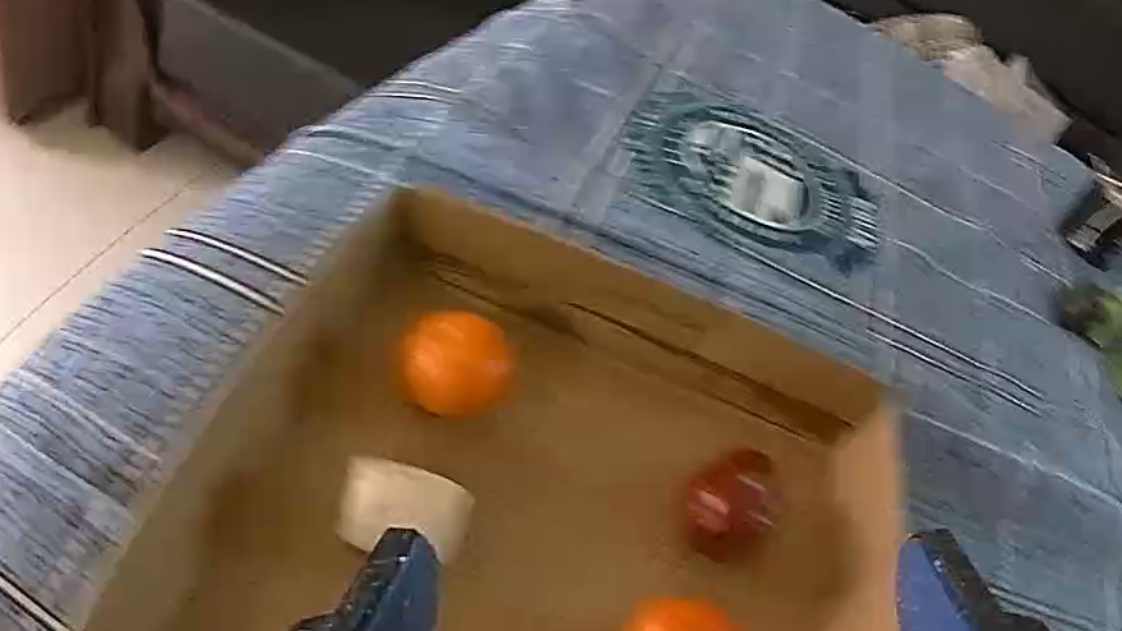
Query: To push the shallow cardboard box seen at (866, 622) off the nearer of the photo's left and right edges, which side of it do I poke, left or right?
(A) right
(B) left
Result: B
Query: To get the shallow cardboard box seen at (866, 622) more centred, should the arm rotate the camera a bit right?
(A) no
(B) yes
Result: B
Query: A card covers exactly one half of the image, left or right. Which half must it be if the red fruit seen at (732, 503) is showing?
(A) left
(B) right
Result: A
